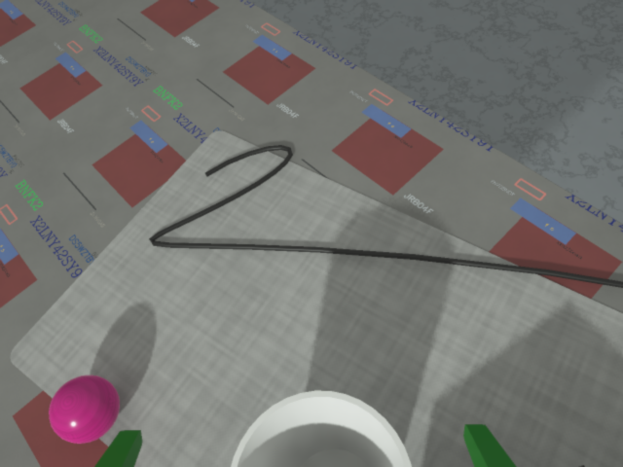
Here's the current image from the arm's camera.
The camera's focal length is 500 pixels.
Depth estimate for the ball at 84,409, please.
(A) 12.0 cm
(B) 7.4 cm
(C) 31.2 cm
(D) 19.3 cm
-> C
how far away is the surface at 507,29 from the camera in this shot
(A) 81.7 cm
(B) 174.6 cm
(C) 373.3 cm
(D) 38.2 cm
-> B
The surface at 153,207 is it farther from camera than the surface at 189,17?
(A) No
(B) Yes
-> A
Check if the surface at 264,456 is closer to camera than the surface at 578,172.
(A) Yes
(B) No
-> A
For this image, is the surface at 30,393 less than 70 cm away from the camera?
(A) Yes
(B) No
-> A
